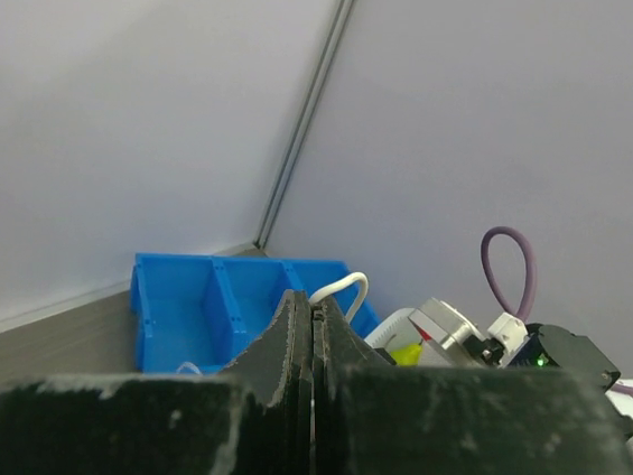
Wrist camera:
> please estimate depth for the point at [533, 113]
About 74.0 cm.
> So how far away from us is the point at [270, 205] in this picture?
About 114.6 cm.
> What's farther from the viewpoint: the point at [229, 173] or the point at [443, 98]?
The point at [229, 173].
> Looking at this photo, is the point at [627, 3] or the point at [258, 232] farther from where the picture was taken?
The point at [258, 232].
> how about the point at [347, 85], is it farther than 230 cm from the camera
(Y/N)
N.
